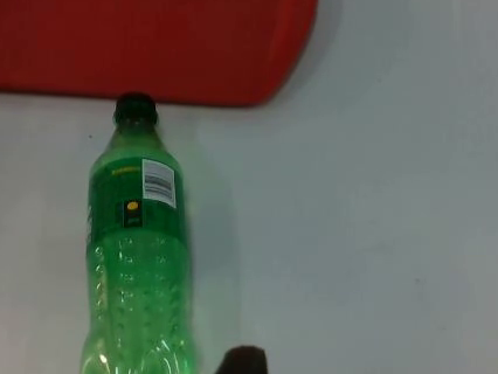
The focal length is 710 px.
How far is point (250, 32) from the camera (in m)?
0.633
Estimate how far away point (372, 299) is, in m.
0.456
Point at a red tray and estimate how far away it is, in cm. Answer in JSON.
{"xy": [191, 13], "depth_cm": 65.2}
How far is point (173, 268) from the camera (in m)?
0.422
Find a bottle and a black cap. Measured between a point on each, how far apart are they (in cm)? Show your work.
Bottle: at (139, 358), depth ~ 38.7 cm
Black cap: at (137, 106), depth ~ 51.6 cm
Offset across the image ~ 15.6 cm
Depth offset = 51.6 - 38.7 = 12.9 cm
Total distance = sqrt(offset across the image**2 + depth offset**2) = sqrt(15.6**2 + 12.9**2) = 20.2 cm
